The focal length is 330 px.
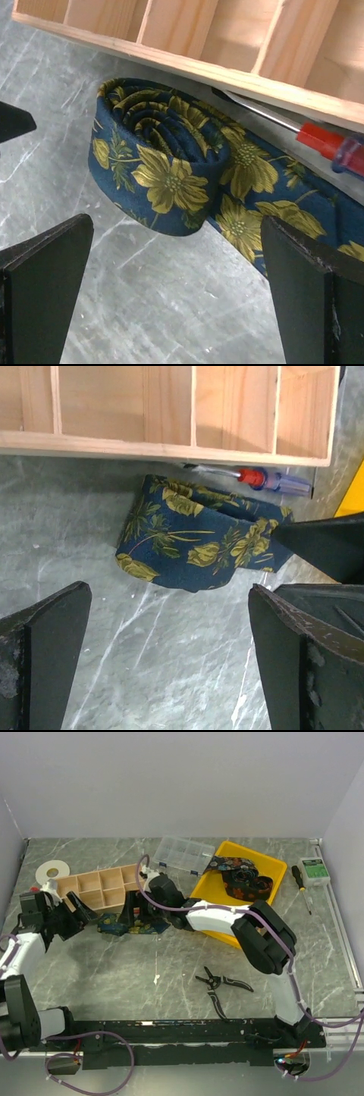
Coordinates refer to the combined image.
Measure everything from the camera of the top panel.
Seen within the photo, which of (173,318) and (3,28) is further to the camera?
(3,28)

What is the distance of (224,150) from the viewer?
0.176m

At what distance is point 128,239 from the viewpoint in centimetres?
25.9

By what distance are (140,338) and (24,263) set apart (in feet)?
0.615

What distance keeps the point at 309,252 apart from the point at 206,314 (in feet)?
0.456

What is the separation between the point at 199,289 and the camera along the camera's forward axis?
0.717ft

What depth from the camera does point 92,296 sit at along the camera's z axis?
28.7 centimetres

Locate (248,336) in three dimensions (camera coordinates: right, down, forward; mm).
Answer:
(40, 93, 197)

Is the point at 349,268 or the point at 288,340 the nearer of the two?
the point at 349,268

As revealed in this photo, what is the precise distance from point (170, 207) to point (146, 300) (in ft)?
0.359

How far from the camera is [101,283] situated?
0.917ft

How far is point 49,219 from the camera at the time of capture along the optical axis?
32.8cm

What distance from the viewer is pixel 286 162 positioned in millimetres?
177

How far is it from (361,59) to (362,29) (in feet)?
0.049

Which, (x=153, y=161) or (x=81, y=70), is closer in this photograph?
(x=153, y=161)

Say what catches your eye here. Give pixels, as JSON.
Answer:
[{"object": "clear handle", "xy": [346, 155]}]

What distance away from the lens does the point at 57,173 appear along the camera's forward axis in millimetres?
319

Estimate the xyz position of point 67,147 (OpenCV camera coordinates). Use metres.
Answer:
(-0.108, -0.032, 0.310)
